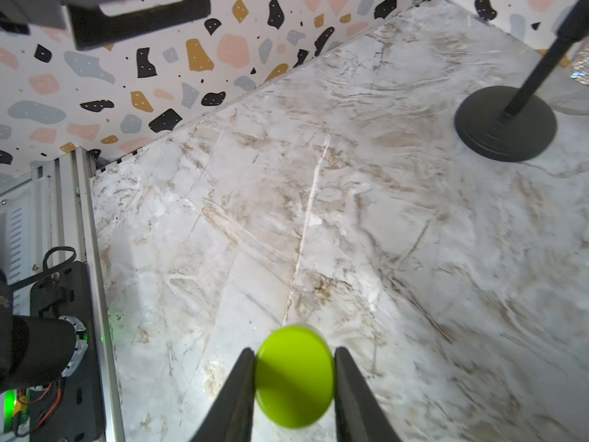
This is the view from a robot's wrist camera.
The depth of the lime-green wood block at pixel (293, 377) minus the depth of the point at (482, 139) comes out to -0.234 m.
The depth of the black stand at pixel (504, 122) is 0.319 m.
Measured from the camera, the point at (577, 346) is 0.233 m away.
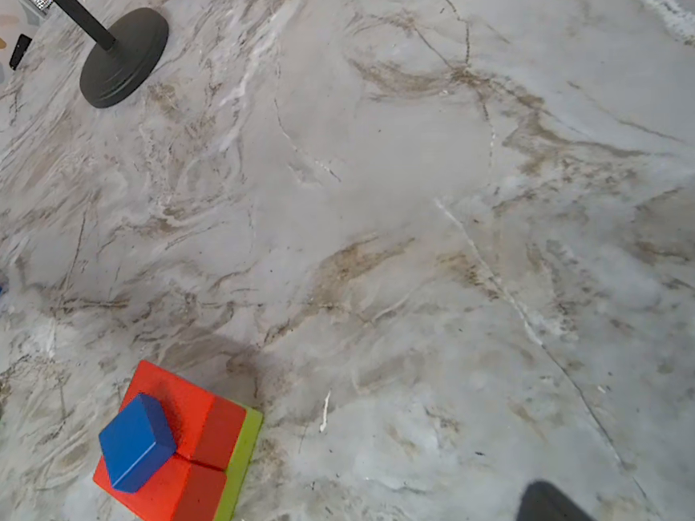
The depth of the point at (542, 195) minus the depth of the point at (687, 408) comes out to 0.053 m.
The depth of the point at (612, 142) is 0.272 m.
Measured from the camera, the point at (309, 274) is 0.317 m away.
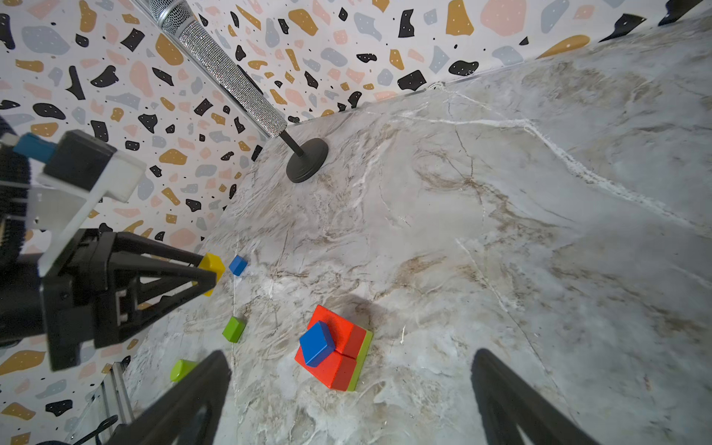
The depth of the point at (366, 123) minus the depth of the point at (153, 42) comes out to -0.101 m.
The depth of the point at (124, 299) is 0.195 m.
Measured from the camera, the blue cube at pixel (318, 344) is 0.254 m away.
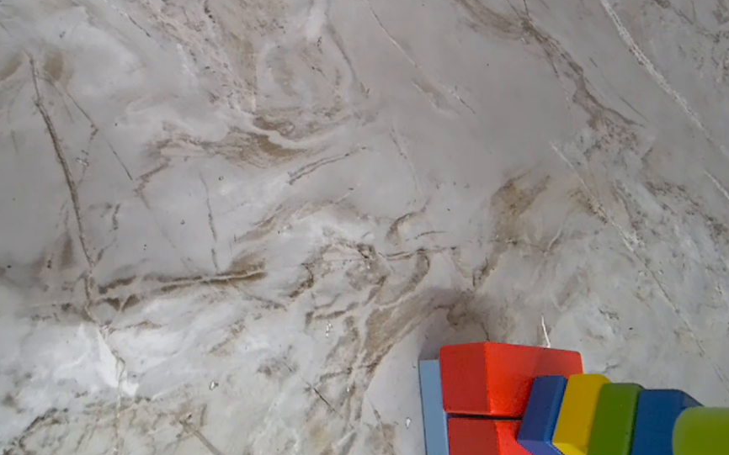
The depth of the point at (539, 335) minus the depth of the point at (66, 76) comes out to 0.133 m.
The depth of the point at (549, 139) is 0.411 m.
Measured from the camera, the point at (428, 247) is 0.329 m away.
